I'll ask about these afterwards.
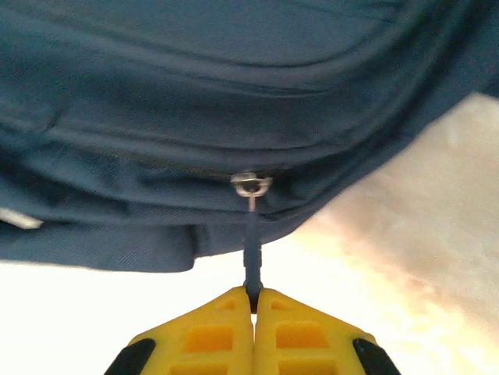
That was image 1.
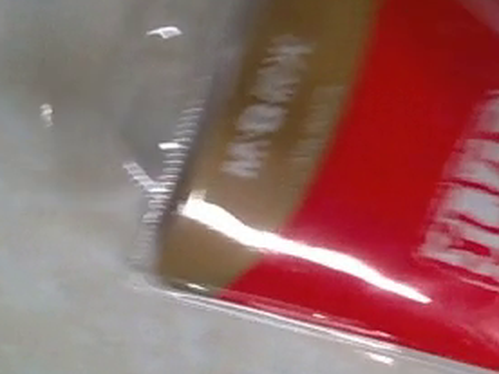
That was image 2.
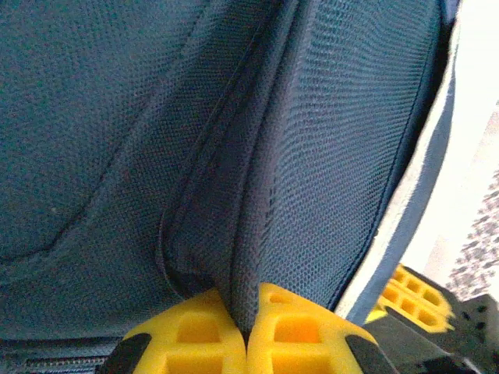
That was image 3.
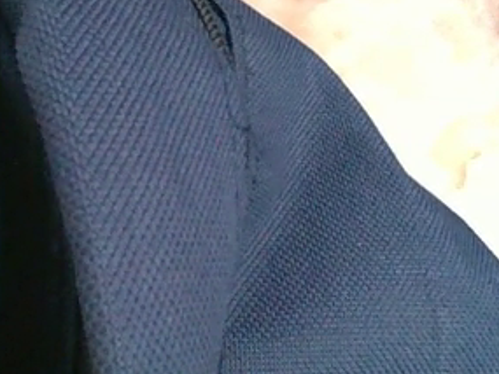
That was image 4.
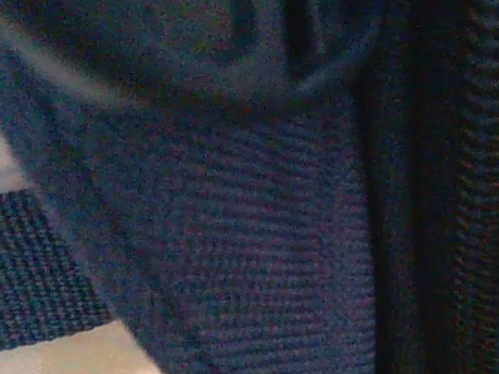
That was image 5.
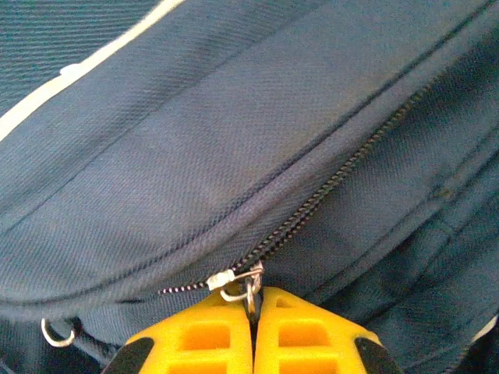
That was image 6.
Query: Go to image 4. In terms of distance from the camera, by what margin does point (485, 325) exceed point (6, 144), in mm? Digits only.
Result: 33
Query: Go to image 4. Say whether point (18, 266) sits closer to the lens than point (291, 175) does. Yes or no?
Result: Yes.
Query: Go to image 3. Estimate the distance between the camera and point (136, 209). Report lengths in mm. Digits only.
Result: 96
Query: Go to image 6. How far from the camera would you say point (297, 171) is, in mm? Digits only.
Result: 74
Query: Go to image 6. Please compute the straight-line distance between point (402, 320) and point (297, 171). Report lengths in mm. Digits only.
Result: 74
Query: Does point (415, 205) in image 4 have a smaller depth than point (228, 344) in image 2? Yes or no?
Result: Yes.
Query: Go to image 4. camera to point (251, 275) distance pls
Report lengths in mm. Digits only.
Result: 106
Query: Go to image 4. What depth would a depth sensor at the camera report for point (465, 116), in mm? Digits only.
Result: 401
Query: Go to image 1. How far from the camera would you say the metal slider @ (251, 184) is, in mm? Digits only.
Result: 145
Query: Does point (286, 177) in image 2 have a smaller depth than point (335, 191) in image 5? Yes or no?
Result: No.
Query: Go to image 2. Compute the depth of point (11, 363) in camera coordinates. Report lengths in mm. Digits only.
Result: 147
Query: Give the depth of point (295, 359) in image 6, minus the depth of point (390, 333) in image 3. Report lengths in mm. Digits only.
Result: -124
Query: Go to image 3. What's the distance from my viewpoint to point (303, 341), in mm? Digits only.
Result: 73
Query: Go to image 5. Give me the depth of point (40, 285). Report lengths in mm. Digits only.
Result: 93
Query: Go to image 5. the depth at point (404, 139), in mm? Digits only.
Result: 72
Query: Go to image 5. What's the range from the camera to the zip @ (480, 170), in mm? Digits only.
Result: 67
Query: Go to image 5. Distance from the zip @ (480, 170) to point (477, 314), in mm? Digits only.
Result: 20
